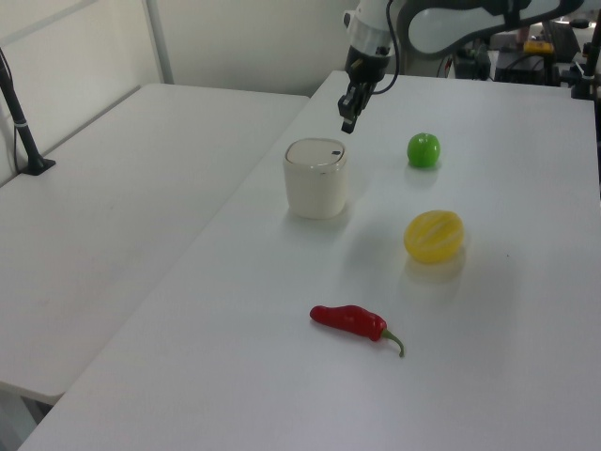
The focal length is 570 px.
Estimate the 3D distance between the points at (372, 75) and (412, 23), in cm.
18.0
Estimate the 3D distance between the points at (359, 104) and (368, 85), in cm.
3.9
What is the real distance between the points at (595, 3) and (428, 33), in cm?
23.3
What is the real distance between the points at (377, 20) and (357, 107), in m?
0.180
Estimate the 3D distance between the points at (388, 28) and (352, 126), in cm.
21.9
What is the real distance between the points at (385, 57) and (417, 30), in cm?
17.3
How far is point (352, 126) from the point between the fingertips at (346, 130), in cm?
2.2
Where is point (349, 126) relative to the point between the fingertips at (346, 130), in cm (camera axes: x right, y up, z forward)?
0.3, 0.3, -2.5
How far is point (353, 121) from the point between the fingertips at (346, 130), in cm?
3.1
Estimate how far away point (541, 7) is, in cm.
79.4
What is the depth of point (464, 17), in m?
0.817
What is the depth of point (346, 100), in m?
1.032
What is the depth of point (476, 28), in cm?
82.5
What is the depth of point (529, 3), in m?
0.792
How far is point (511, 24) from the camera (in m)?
0.815
